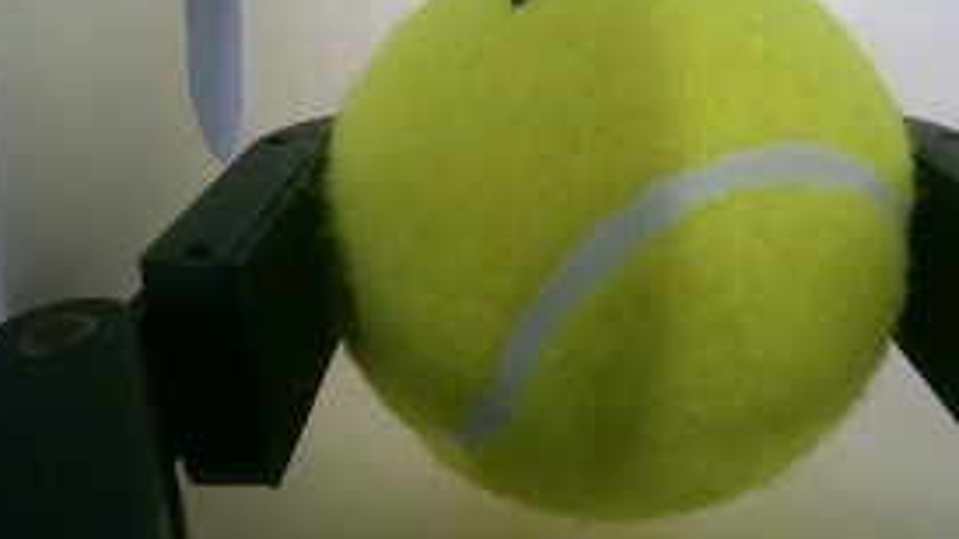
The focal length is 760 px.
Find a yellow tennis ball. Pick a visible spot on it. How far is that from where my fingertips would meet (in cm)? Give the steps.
Where the fingertips would meet: pixel (612, 225), depth: about 11.2 cm
Yellow tennis ball: pixel (621, 183), depth: about 6.3 cm
Forward = object depth - fingertip depth = 6.3 - 11.2 = -4.9 cm
Right of the fingertips: about -0.3 cm
Down from the fingertips: about -0.6 cm
Total distance = sqrt(forward^2 + right^2 + down^2) = sqrt((-4.9)^2 + (-0.3)^2 + (-0.6)^2) = 4.9 cm
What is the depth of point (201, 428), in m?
0.070
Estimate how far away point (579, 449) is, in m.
0.069
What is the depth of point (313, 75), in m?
0.209
